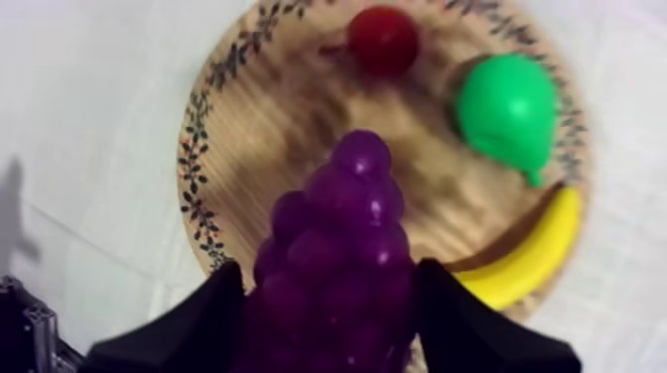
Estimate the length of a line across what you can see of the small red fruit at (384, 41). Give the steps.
Actual size ≈ 4.4 cm
Edges: (347, 41), (419, 41)
Size in the image = 419 - 347 = 72 px
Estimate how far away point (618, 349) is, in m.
0.255
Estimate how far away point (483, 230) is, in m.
0.258
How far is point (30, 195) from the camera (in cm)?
30.3
